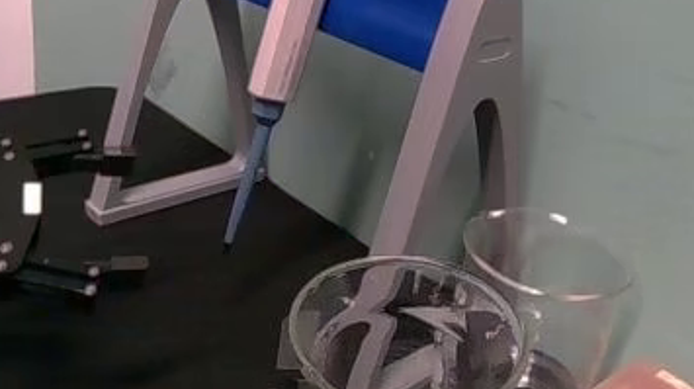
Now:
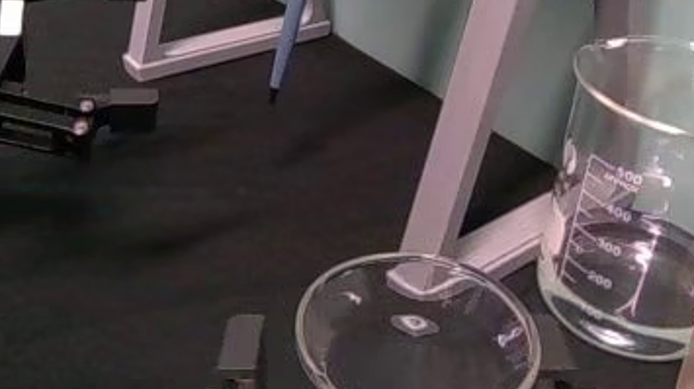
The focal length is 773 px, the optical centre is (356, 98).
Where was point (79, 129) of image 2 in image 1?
[89, 291]
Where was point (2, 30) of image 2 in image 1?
[27, 209]
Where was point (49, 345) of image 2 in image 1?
out of view
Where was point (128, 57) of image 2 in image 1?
[89, 203]
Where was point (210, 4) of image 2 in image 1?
[160, 153]
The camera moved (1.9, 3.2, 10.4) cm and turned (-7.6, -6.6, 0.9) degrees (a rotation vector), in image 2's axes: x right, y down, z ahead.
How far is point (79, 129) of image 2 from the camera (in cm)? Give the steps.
Same point in image 1: (89, 291)
Lens distortion: small
With the camera's turn undone = (89, 291) rotated by (7.6, 6.6, -0.9) degrees = (192, 184)
Shift in x = 192 − 79 = 113 px
Pixels from centre = 192 − 356 = -164 px
Depth = (focal length × move right − pixels from centre × move ahead) ÷ shift = (773 × 1.9 − (-164) × 10.4) ÷ 113 = (1468.7 − (-1705.6)) ÷ 113 = 3174.3 ÷ 113 = 28.1 cm
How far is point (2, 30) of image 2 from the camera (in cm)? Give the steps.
Same point in image 1: (27, 209)
Lens distortion: small
With the camera's turn undone = (27, 209) rotated by (7.6, 6.6, -0.9) degrees = (131, 107)
Shift in x = 131 − 2 = 129 px
Pixels from centre = 131 − 356 = -225 px
Depth = (focal length × move right − pixels from centre × move ahead) ÷ shift = (773 × 1.9 − (-225) × 10.4) ÷ 129 = (1468.7 − (-2340)) ÷ 129 = 3808.7 ÷ 129 = 29.5 cm
